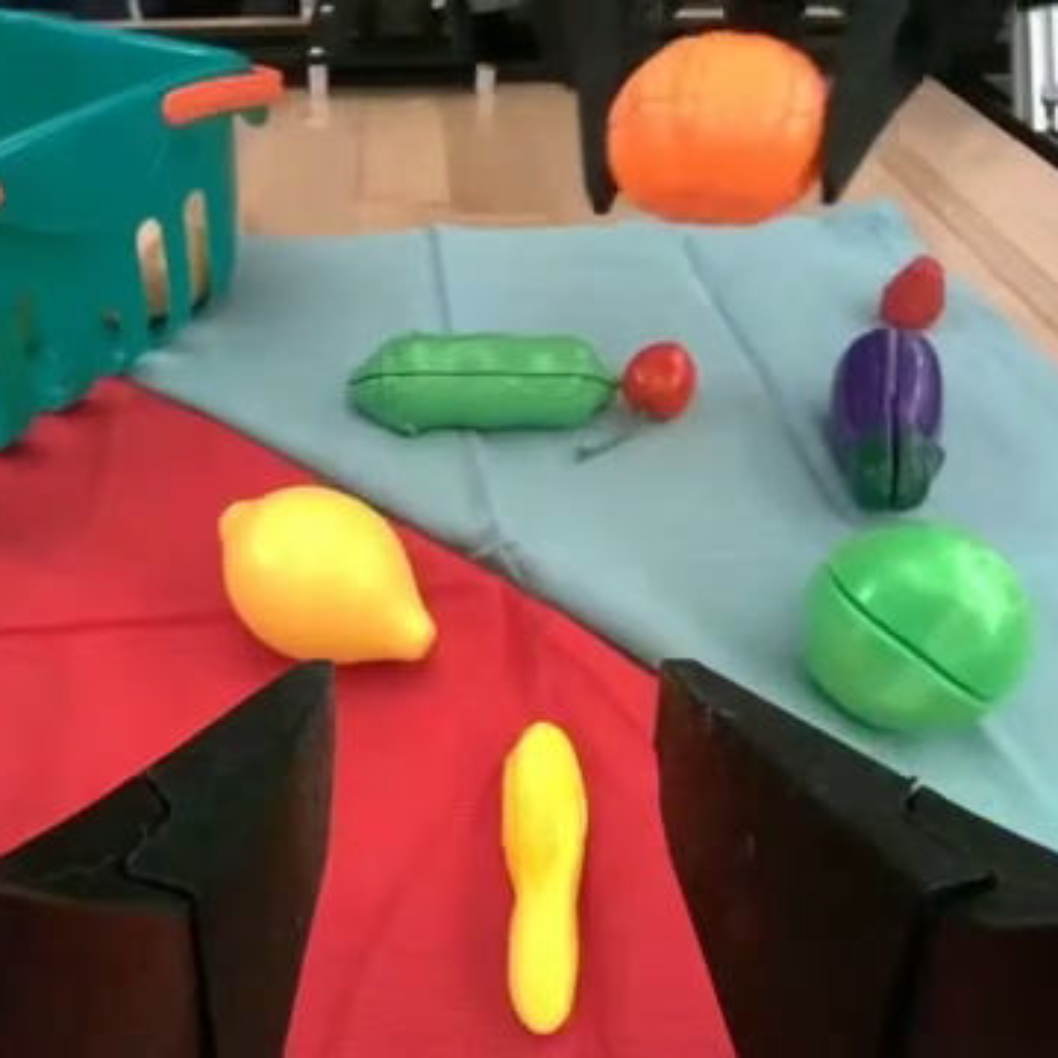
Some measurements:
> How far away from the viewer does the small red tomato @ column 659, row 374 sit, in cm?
31.6
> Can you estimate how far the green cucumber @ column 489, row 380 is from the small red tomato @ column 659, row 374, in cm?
5.8
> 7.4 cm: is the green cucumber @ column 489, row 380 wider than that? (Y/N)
N
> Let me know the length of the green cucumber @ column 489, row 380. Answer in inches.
3.5
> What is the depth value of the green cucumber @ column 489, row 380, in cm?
30.7
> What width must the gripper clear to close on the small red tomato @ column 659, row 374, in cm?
2.4
